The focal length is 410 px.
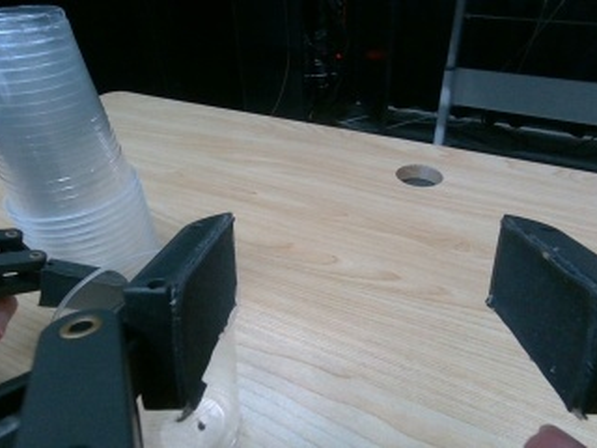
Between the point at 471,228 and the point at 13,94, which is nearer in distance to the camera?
the point at 13,94

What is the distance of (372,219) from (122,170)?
0.692 feet

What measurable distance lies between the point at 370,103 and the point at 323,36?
0.411 m

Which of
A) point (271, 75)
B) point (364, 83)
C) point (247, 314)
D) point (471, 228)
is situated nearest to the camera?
point (247, 314)

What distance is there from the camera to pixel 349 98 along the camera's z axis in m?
2.149

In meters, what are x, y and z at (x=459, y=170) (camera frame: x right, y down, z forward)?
(0.178, -0.059, 0.435)

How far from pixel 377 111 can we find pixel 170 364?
1.872 meters

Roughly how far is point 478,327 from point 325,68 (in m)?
1.815

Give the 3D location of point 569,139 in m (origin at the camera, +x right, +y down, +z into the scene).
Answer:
(1.269, -0.398, 1.806)

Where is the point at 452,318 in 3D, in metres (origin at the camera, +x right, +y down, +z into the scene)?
(0.104, 0.063, 0.267)

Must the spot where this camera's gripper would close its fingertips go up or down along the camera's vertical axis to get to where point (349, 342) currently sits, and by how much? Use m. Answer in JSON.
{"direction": "down", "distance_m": 0.069}

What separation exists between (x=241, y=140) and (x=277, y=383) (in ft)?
1.162

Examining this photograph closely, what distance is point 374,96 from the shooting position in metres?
1.943

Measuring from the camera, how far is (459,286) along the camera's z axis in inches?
11.44

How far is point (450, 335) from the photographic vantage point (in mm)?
256

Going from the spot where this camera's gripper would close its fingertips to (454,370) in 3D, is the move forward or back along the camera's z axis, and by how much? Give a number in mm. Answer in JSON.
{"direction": "forward", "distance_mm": 122}

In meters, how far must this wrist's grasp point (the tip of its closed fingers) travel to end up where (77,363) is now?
0.071

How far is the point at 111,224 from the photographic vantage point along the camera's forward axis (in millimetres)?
242

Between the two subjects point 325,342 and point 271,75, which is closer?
point 325,342

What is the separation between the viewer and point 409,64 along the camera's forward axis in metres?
2.024

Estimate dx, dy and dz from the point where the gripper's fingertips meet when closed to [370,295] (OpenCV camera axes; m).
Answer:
(0.036, 0.045, 0.176)

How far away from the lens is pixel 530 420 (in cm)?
20.7

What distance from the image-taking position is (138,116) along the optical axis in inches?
23.84

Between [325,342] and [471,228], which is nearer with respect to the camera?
[325,342]

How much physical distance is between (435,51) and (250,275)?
6.530ft

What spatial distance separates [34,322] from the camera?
0.930ft

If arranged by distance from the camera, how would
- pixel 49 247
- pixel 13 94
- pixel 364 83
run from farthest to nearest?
pixel 364 83 → pixel 49 247 → pixel 13 94
